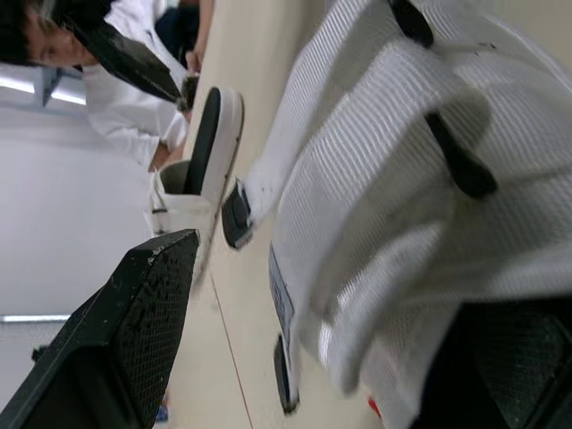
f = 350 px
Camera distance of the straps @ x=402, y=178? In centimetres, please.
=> 5.8 centimetres
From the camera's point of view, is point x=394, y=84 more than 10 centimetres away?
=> no
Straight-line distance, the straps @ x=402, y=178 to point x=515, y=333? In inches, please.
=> 1.4 inches
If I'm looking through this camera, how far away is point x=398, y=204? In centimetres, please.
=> 5.9 centimetres
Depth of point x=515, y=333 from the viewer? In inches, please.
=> 2.4 inches
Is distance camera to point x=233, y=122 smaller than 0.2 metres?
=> no
